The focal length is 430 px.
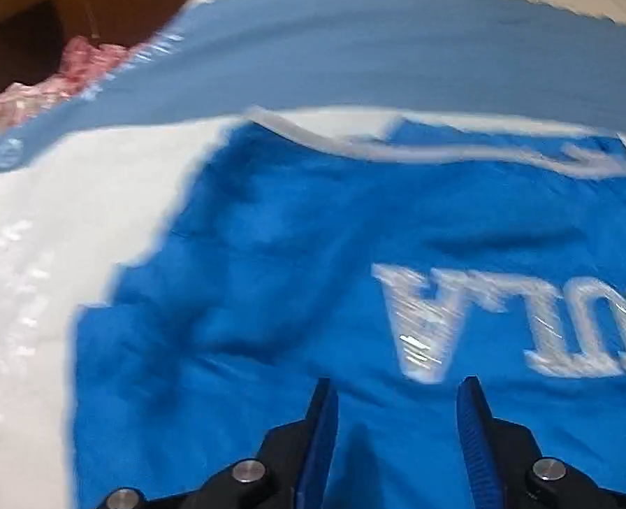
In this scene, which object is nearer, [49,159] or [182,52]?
[49,159]

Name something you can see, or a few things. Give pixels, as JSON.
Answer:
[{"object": "blue jacket", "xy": [467, 363]}]

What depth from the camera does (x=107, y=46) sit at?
98.1 centimetres

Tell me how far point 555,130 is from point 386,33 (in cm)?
20.0

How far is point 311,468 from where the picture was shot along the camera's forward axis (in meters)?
0.084

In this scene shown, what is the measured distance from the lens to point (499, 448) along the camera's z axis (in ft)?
0.260

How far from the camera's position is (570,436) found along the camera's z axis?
128 mm

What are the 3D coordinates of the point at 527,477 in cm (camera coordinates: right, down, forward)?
(4.0, 4.3, 6.7)

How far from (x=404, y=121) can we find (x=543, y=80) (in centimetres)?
16.7

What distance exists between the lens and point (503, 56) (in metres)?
0.362

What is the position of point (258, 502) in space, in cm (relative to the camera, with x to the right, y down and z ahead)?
(-1.2, 4.7, 7.2)

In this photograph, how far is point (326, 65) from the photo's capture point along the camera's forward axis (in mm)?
356

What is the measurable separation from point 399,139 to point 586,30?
15.49 inches

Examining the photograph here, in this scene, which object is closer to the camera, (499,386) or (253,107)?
(499,386)

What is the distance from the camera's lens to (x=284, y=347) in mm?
177

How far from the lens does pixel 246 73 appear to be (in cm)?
35.8

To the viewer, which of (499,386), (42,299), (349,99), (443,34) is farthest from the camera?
(443,34)

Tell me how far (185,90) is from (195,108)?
0.035m
